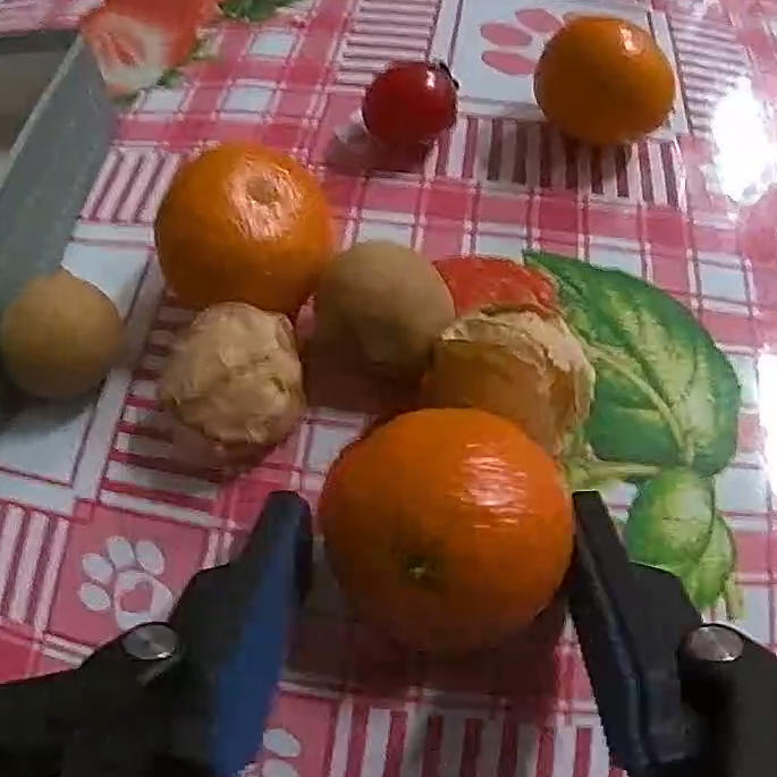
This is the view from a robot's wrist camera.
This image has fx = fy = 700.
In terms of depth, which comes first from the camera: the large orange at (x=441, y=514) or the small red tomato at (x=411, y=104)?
large orange
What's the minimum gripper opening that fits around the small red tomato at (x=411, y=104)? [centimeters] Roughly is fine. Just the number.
2
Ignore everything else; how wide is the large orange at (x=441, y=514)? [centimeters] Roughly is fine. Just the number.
4
